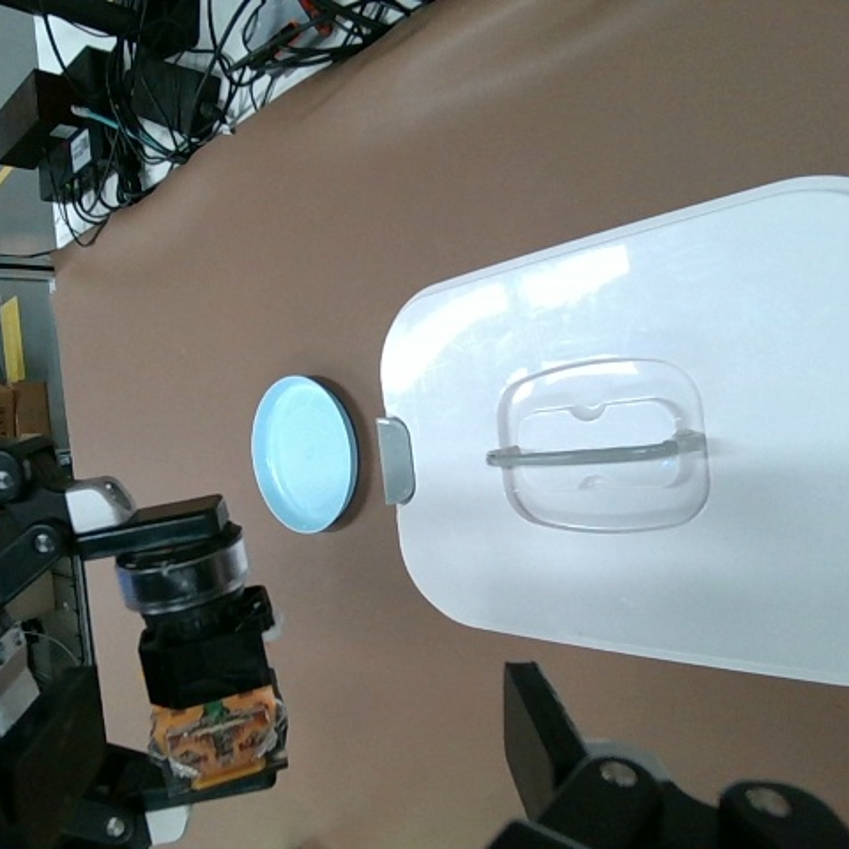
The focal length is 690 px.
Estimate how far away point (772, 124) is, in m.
0.446
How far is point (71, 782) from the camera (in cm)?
13.3
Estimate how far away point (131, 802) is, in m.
0.229
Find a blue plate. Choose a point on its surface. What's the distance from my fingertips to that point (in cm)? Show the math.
Where the fingertips would meet: at (302, 676), depth ≈ 16.4 cm
Blue plate: at (305, 451), depth ≈ 81.0 cm
Forward = object depth - fingertip depth = 81.0 - 16.4 = 64.6 cm
Right of the fingertips ≈ -3.9 cm
Down from the fingertips ≈ -3.1 cm
Total distance = √(forward² + right² + down²) = √(64.6² + (-3.9)² + (-3.1)²) = 64.8 cm
